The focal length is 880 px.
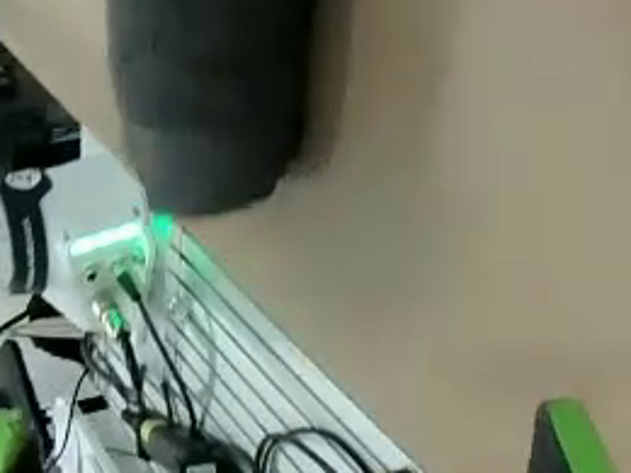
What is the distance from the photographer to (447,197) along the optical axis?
30.9 cm

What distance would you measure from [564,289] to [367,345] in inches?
4.53

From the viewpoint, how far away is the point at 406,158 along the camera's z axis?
1.061 feet

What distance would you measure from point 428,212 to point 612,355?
0.090 m

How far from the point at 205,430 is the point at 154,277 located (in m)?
0.169

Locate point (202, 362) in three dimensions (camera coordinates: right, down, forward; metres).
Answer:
(-0.112, 0.127, 0.871)

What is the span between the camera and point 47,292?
0.897m

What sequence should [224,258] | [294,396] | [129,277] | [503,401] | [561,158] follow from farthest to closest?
1. [129,277]
2. [294,396]
3. [224,258]
4. [503,401]
5. [561,158]

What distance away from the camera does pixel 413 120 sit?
0.316m

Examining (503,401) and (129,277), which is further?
(129,277)

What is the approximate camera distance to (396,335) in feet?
1.145

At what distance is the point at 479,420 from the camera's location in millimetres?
315

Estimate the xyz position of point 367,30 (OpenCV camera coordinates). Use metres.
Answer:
(0.020, -0.078, 0.326)

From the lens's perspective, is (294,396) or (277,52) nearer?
(277,52)

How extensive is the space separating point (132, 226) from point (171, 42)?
583mm

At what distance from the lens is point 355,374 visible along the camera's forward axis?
0.378 m

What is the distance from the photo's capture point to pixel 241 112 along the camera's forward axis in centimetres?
33.0

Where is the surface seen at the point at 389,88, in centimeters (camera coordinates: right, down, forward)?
(2.8, -5.5, 32.4)

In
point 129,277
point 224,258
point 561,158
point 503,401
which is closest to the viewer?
point 561,158

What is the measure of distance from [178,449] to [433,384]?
0.578 meters

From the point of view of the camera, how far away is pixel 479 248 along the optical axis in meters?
0.300

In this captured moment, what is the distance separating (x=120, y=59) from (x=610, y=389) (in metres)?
0.221
